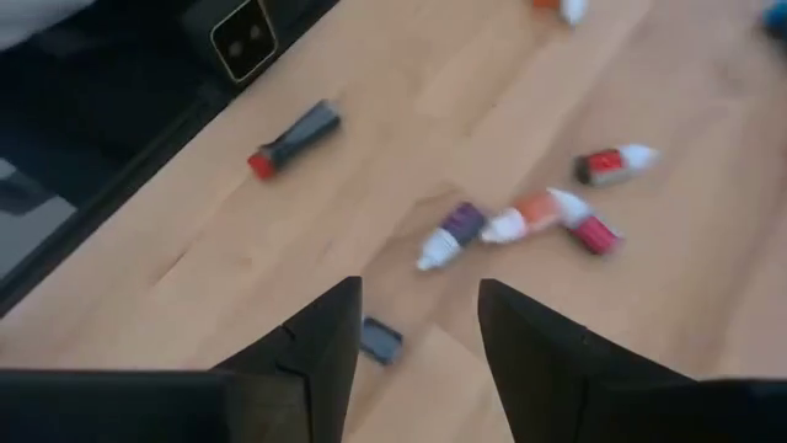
In gripper terms, how much left/right and up/down until the tool tip points at the red-capped dark tube near (293, 139)?
Answer: 0.07 meters left, 0.02 meters up
Is the gripper lined up with the vials near (461, 228) to within 0.03 meters?
Answer: no
Along the gripper's pointing direction, would the vials near (461, 228) lie beyond a 0.2 meters advance?
Answer: no
